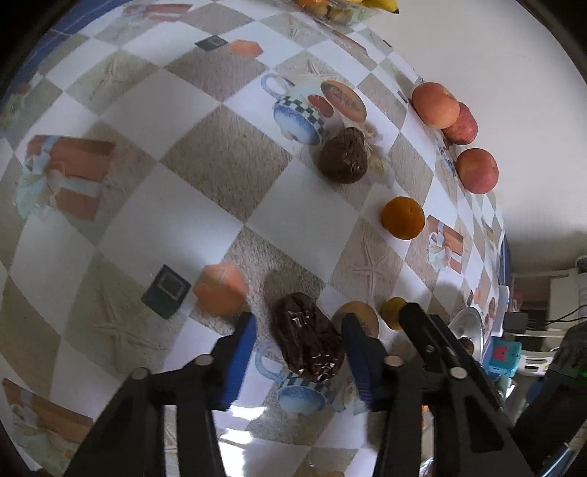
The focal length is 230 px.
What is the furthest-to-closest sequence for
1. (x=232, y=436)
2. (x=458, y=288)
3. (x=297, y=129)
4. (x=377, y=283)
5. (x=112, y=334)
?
(x=458, y=288) → (x=377, y=283) → (x=297, y=129) → (x=232, y=436) → (x=112, y=334)

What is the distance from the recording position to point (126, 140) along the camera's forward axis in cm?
9.4

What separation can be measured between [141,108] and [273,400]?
214mm

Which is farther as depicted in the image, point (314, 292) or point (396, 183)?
point (396, 183)

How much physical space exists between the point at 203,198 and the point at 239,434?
0.156 meters

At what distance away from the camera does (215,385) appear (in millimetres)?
70

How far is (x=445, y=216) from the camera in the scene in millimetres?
227

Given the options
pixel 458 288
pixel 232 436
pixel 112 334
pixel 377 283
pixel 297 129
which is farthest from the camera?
pixel 458 288

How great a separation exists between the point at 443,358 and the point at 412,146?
0.217m

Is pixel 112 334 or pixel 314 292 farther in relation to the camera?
pixel 314 292

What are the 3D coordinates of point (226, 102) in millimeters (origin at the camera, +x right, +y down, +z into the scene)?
(-50, -109, 124)

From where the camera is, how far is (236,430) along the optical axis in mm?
115

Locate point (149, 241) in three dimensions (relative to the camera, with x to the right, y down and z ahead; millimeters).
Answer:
(-80, -9, 103)

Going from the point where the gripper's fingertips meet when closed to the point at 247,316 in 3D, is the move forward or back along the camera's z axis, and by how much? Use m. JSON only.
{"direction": "back", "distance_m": 0.022}

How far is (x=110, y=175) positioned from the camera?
91 millimetres

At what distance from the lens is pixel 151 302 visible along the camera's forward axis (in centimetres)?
10.1

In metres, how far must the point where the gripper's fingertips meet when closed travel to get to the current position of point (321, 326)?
0.019

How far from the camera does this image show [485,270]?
0.955 ft

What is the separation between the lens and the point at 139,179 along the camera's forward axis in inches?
3.93

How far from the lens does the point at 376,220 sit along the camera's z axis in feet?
0.582

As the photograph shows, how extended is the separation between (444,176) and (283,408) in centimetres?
31.3

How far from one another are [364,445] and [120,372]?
0.753 ft

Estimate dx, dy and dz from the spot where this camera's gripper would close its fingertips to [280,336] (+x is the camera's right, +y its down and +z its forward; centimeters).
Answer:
(-1.0, 1.3, 0.1)

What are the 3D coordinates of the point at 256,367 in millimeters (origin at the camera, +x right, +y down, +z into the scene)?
(-25, 67, 125)

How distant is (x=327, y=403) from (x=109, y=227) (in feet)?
0.620

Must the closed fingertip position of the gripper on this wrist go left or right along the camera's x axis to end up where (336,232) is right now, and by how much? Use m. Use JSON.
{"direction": "right", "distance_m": 0.028}

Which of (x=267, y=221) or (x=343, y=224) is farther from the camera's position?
(x=343, y=224)
